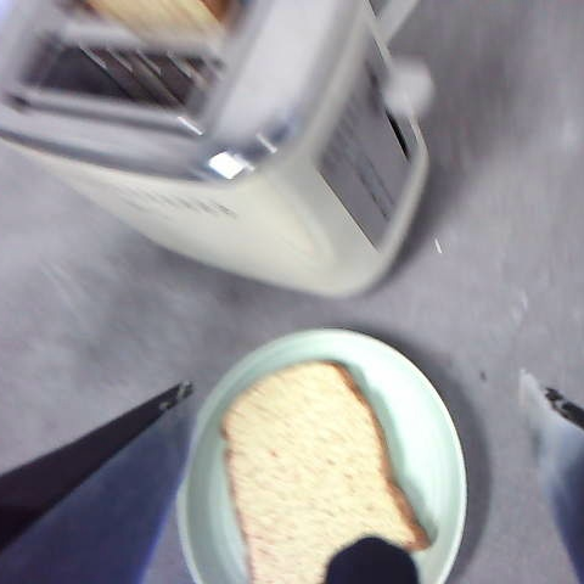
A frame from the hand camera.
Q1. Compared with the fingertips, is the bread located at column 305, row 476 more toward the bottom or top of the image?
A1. bottom

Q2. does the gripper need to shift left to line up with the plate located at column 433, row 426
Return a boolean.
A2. false

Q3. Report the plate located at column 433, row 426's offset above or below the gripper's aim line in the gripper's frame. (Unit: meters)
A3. down: 0.139

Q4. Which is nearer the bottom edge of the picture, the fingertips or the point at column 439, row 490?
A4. the point at column 439, row 490

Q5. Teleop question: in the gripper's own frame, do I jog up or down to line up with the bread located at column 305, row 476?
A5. down

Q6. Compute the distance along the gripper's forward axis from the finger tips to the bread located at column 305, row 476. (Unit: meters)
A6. 0.179

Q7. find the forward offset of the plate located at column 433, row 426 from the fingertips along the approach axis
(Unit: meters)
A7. 0.185

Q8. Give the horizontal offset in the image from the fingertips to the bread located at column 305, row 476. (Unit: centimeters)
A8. left: 3.7

